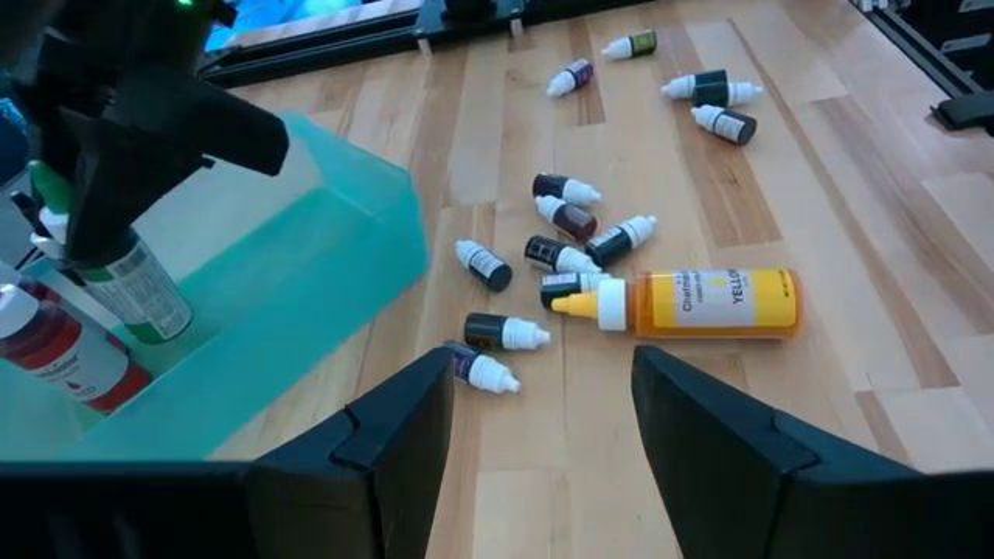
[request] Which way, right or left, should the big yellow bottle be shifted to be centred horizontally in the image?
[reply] left
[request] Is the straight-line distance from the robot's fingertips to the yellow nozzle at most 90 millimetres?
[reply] no
